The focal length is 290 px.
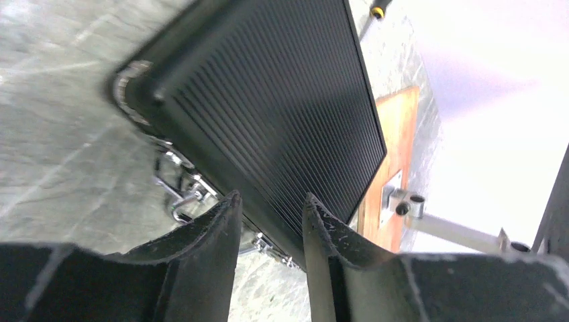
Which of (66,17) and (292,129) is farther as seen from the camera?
(292,129)

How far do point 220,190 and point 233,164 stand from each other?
25 mm

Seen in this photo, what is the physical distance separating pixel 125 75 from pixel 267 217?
14.9 centimetres

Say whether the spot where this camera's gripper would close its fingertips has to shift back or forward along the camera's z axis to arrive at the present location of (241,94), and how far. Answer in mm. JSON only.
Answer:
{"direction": "forward", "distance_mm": 50}

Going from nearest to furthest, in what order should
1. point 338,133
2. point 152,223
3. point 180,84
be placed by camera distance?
point 180,84 → point 152,223 → point 338,133

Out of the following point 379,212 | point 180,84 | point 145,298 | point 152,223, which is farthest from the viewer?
point 379,212

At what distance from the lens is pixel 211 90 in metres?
0.181

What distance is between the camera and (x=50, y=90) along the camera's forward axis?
0.556 ft

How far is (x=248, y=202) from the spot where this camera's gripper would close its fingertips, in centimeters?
8.4

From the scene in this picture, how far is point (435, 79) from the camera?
2.219 ft

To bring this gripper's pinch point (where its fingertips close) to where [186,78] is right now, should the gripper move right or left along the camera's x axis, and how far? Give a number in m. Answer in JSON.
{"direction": "left", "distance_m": 0.050}

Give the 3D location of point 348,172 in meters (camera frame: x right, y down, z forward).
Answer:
(0.076, 0.012, 0.340)

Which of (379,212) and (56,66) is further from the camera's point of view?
(379,212)

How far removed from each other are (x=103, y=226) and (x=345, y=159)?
0.238m

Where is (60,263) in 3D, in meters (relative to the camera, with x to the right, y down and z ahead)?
(-0.026, 0.012, 0.033)

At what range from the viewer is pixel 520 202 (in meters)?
0.867

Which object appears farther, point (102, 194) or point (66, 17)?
point (102, 194)

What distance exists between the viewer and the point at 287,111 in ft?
0.779

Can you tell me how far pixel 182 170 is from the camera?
235 mm

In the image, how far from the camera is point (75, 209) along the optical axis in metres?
0.193

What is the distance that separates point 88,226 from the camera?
0.201 meters

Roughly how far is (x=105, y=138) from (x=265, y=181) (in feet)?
0.390

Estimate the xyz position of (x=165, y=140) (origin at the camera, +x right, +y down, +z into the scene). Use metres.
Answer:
(-0.074, -0.014, 0.180)

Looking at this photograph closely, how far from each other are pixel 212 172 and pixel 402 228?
0.706 meters

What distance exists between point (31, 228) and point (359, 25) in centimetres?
41.9

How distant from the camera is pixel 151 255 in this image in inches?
2.68

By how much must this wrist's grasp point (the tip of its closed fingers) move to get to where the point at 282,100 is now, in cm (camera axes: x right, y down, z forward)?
(0.5, -6.7, 8.1)
